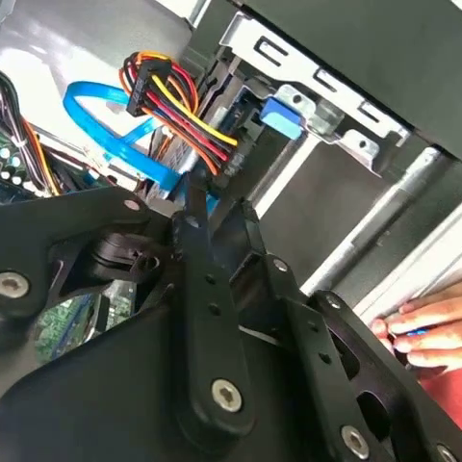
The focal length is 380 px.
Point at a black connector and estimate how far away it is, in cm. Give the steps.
Pixel: (159, 67)
Endpoints: (132, 114), (159, 60)
Apparent span = √((159 − 132)² + (114 − 60)²) = 60 px
True span ≈ 2.5 cm
Depth = focal length × true span / apparent span = 380 × 2.5 / 60 = 15.8 cm
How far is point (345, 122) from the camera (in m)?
0.156
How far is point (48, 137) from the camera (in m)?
0.311
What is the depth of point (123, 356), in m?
0.072
